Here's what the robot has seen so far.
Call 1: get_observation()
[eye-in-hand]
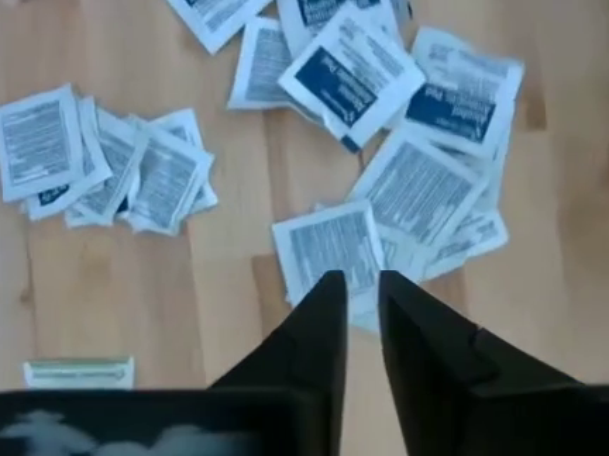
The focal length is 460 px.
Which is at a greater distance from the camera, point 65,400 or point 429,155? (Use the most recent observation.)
point 429,155
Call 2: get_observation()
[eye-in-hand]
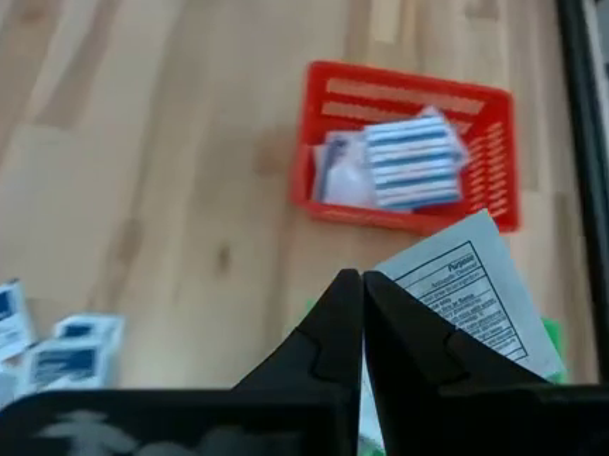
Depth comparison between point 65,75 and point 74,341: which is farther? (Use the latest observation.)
point 65,75
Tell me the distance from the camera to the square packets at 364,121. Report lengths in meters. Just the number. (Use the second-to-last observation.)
0.207
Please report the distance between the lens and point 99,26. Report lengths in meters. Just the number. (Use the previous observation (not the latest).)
0.235
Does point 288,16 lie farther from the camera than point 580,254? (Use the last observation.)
yes
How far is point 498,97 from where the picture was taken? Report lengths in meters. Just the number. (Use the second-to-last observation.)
0.203
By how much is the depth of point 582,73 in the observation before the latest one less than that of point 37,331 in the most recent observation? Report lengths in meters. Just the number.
0.107
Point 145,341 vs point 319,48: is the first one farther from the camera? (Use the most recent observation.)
no
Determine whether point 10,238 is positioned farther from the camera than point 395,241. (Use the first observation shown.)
yes
